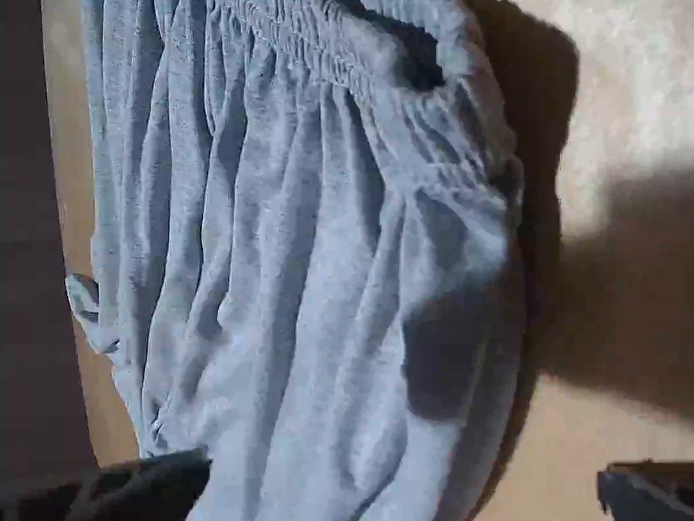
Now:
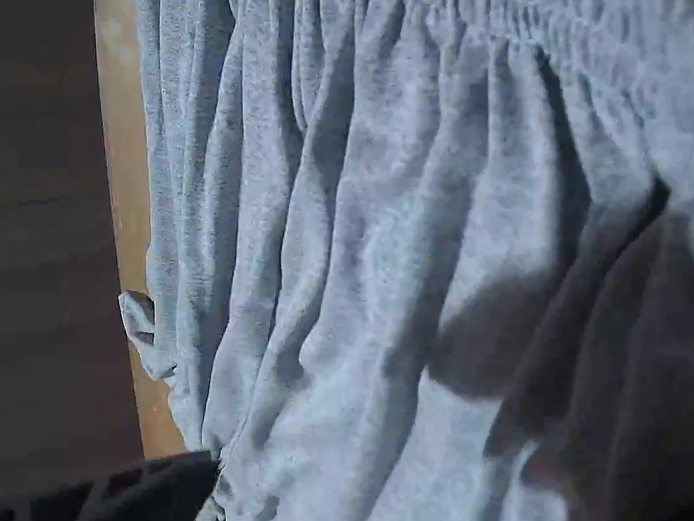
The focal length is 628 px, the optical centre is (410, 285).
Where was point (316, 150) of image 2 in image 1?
[221, 152]
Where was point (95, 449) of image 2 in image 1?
[46, 428]
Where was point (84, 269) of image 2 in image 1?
[33, 253]
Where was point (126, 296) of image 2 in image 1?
[72, 279]
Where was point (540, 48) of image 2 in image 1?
[347, 89]
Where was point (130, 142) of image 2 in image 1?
[79, 133]
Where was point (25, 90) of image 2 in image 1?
out of view
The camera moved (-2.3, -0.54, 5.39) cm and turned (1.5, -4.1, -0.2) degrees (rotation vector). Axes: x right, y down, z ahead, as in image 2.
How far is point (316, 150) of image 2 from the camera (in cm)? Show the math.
Match in image 1: (221, 152)
Lens distortion: small
Without the rotation = (221, 152) rotated by (-1.5, 4.1, 0.2) degrees = (270, 171)
Shift in x = 270 - 316 = -46 px
Pixels from centre = 270 - 410 = -140 px
Depth = (focal length · move right - pixels from centre · move ahead) / shift = (628 · (-2.3) - (-140) · 5.39) / (-46) = (-1444.4 - (-754.6)) / (-46) = -689.8 / (-46) = 15.0 cm
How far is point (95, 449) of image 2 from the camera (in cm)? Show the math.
Match in image 1: (46, 428)
Lens distortion: too large to triangulate
Depth ≈ 164.2 cm
